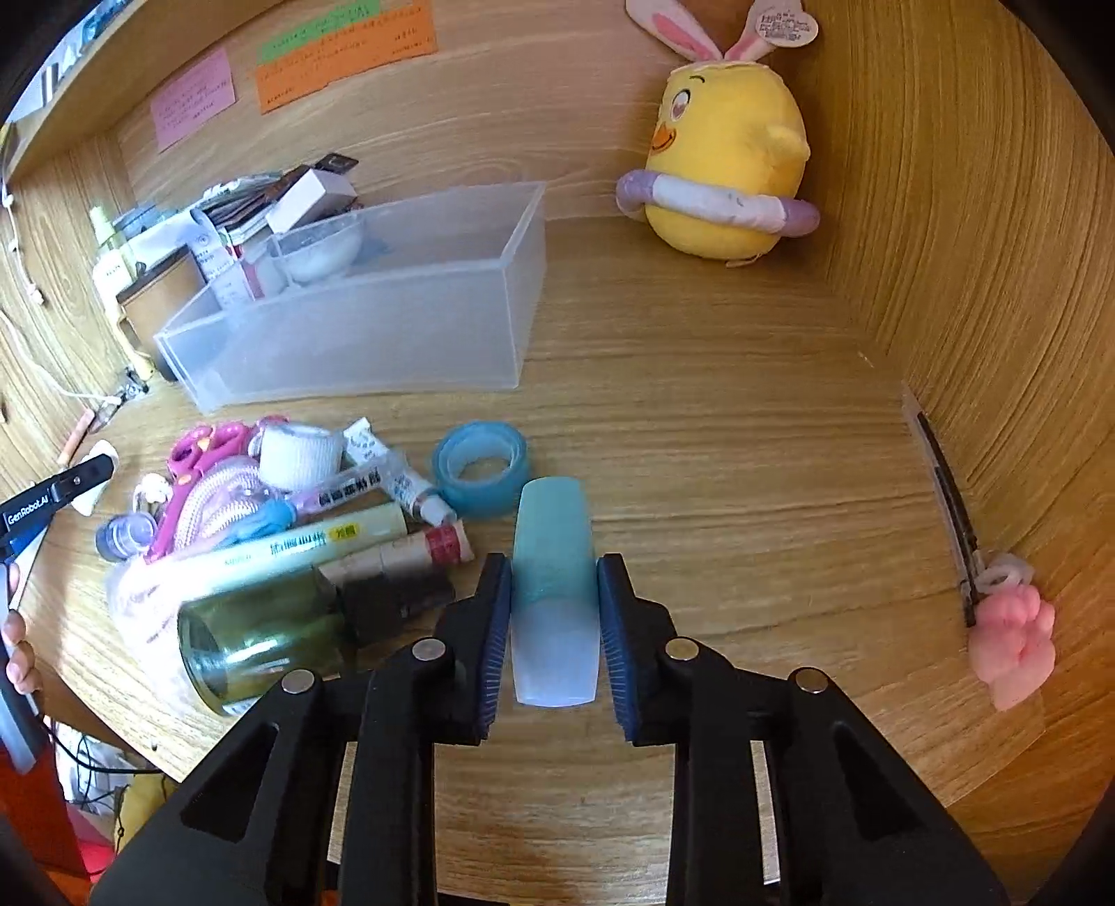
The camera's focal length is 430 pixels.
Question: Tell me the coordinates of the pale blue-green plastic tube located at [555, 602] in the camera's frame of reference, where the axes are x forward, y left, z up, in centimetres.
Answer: (10.1, -0.2, -3.4)

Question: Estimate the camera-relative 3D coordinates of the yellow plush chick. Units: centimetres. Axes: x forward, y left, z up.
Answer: (19.9, -12.0, 22.7)

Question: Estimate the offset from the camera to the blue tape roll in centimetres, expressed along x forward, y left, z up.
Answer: (16.1, 2.4, -1.4)

